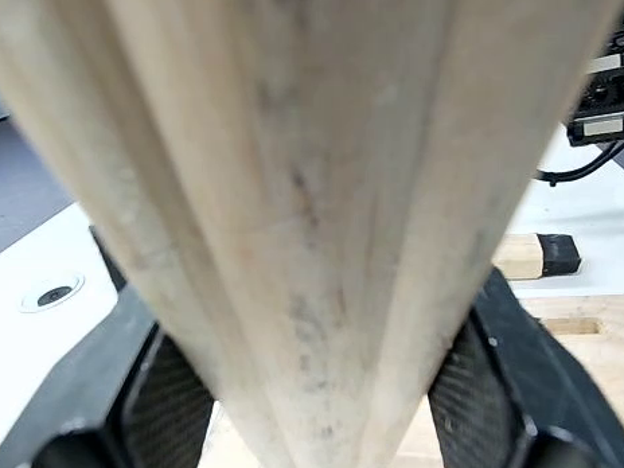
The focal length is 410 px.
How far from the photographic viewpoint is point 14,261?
0.48 m

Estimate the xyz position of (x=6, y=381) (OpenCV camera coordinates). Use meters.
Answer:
(-0.230, 0.111, 0.321)

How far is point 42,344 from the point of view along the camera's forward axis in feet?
1.16

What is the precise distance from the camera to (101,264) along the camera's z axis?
17.75 inches

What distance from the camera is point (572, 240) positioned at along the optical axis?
0.973 ft

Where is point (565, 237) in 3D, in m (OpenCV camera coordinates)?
(0.191, 0.003, 0.299)

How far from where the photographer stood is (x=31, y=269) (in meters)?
0.46

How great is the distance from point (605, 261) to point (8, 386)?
0.46m

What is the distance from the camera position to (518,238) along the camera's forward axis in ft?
1.00

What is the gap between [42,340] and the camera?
356 millimetres

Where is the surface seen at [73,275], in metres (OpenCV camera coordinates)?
(-0.248, 0.042, 0.439)

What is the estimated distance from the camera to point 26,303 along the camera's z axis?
408 mm

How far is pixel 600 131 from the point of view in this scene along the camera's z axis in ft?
1.00
